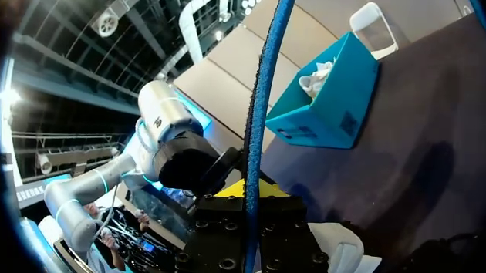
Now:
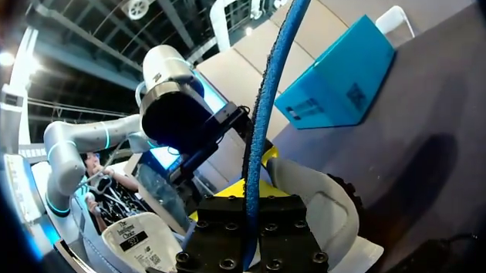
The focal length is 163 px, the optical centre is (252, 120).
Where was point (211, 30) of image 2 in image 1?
[182, 38]
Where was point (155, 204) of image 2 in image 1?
[156, 226]
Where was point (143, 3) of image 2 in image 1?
[113, 18]
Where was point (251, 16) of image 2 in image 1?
[220, 19]
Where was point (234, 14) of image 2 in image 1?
[202, 19]
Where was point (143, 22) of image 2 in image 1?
[113, 38]
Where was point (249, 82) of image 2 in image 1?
[227, 90]
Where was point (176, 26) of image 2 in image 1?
[146, 38]
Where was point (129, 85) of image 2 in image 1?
[107, 105]
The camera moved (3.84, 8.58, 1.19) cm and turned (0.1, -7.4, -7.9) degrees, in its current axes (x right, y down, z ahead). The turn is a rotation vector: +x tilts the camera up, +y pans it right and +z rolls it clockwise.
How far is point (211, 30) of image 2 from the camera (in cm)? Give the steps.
Match in image 1: (182, 38)
Lens distortion: too large to triangulate
Depth by eye ≈ 506.5 cm
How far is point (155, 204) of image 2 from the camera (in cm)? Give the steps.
Match in image 1: (156, 226)
Lens distortion: too large to triangulate
Depth by eye ≈ 200.9 cm
